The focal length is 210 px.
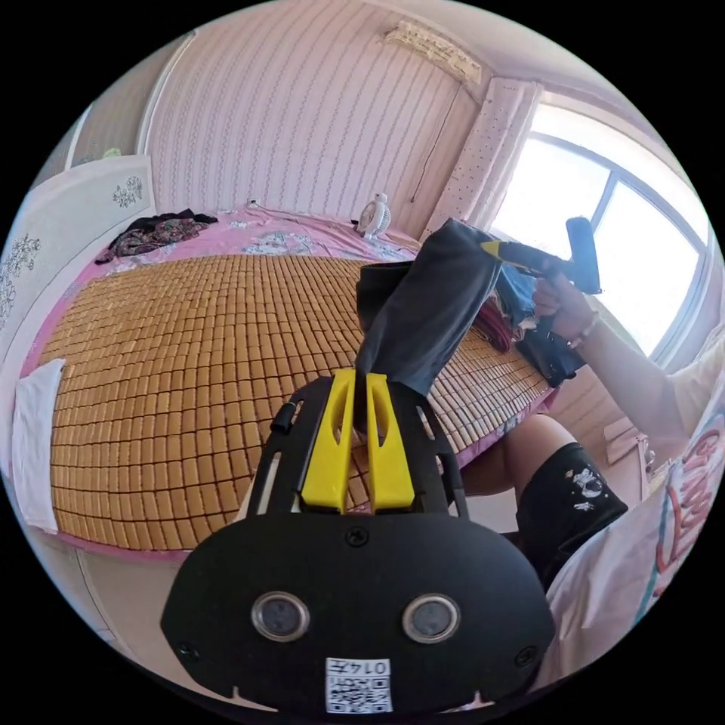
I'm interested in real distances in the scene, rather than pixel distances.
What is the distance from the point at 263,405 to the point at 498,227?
2836mm

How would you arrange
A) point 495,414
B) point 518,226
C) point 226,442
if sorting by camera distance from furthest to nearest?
point 518,226 → point 495,414 → point 226,442

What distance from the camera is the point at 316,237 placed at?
1.177m

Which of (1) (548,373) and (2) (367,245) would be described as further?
(2) (367,245)

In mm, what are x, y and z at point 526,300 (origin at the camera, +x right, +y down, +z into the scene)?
(686, -294, 732)

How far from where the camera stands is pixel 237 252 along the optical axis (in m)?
0.788

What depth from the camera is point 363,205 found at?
198.2 centimetres

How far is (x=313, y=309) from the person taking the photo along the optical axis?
25.04 inches

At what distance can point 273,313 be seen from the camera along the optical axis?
1.859ft

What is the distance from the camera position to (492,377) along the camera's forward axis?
0.675m

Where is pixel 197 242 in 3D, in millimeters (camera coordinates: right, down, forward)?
(-881, -663, 780)

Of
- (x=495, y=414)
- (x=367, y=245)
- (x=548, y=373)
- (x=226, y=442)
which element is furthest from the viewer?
(x=367, y=245)

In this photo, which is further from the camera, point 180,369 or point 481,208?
point 481,208

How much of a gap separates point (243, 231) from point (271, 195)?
39.67 inches

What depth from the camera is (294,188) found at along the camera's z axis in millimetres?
1572

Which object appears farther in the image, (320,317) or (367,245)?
(367,245)

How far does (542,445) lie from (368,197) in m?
2.630

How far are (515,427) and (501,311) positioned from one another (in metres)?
0.508

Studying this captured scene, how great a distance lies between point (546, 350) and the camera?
2.588ft

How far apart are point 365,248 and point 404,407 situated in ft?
4.676

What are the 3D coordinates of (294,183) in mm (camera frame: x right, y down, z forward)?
(-695, -1814, 1534)

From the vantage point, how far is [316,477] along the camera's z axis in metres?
0.066

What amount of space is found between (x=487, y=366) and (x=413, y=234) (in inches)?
99.43
